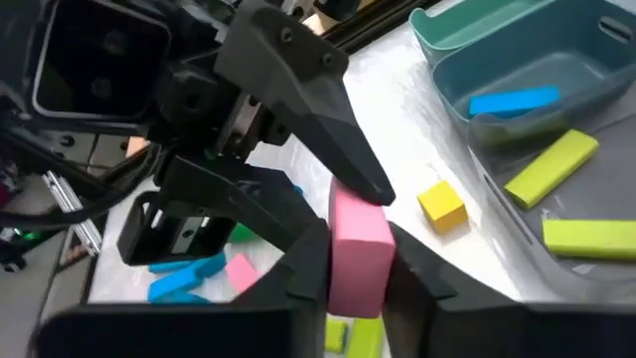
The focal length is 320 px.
### How far is pixel <327, 333> to pixel <590, 160>, in m?
Pixel <327, 333> and pixel <590, 160> sit about 0.270 m from each other.

### Is pixel <218, 84> out past 0.09 m from the camera?
Yep.

### Determine the distance from pixel <288, 124> to pixel <268, 268>. Report lengths in m.
In the real scene, pixel <288, 124> and pixel <268, 268> are separated by 0.281 m, point to point.

